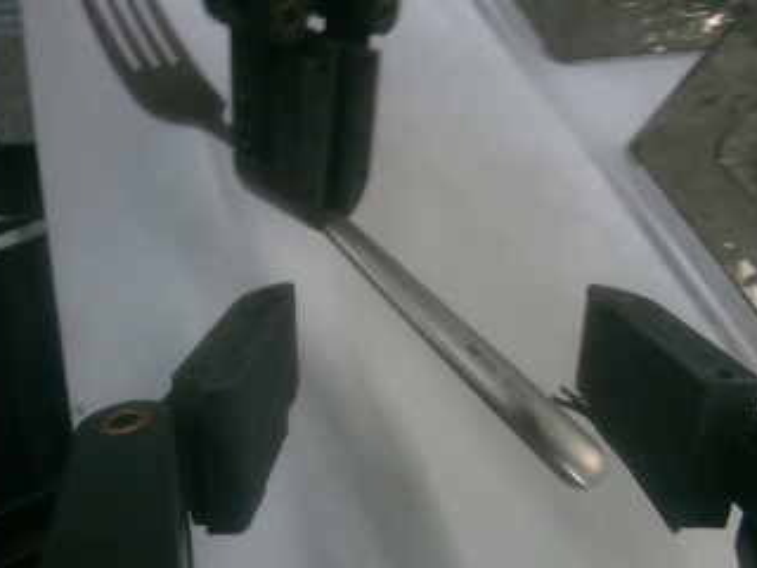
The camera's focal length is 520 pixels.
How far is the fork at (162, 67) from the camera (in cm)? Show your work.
Physical size ≈ 2.0 cm
Opposite edges: (129, 91), (185, 52)
Size in the image = √((185 - 129)² + (91 - 52)²) = 68 px
Distance from the camera = focal length · physical size / size in the image = 520 · 2.0 / 68 = 15.3 cm
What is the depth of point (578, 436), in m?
0.09
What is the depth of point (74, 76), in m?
0.20
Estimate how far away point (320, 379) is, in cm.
16.1
